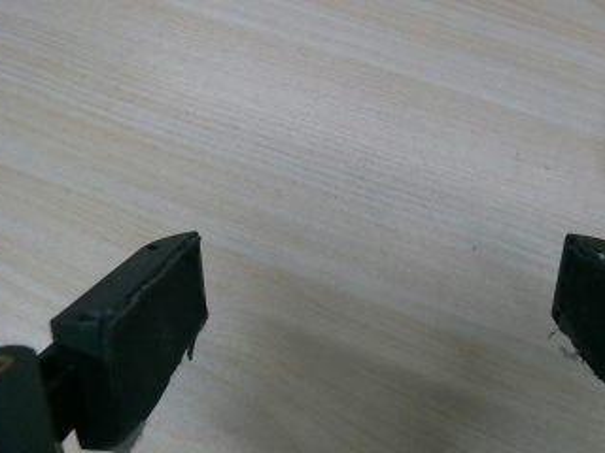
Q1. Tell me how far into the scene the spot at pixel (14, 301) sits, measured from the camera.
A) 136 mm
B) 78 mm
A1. A)

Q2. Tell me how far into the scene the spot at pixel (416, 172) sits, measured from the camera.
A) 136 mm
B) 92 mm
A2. A)

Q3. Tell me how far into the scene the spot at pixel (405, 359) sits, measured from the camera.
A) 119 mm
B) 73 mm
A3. A)

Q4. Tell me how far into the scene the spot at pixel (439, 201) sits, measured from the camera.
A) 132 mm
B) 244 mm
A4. A)

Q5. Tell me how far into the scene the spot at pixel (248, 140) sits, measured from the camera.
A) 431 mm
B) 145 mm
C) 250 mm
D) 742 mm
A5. B)

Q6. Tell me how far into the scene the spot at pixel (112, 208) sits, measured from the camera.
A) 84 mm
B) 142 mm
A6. B)

